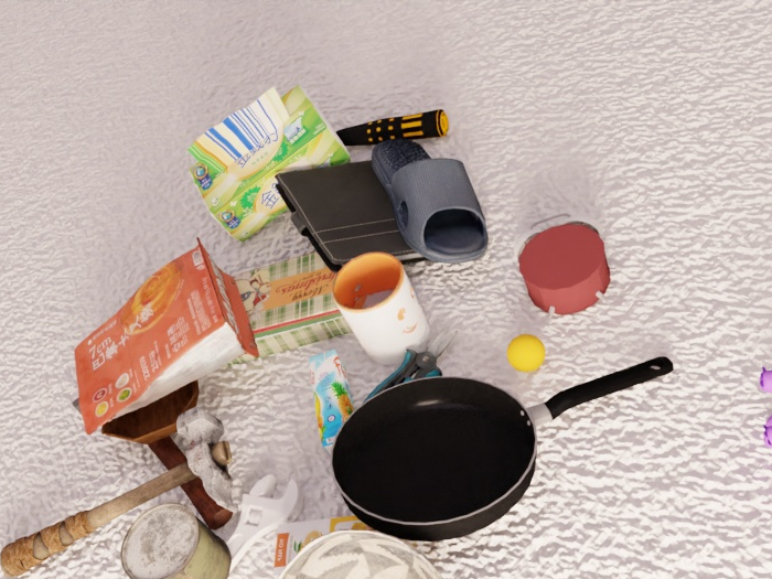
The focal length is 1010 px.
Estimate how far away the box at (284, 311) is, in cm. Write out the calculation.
Endpoints: (242, 301), (335, 274)
Physical span ≈ 11.7 cm
Span in pixels = √((335 − 242)² + (301 − 274)²) = 97 px
Distance from the camera = focal length × physical span / span in pixels = 1010 × 11.7 / 97 = 121.8 cm
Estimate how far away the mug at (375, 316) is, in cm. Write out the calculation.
Endpoints: (352, 258), (401, 360)
Physical span ≈ 12.6 cm
Span in pixels = √((401 − 352)² + (360 − 258)²) = 113 px
Distance from the camera = focal length × physical span / span in pixels = 1010 × 12.6 / 113 = 112.6 cm
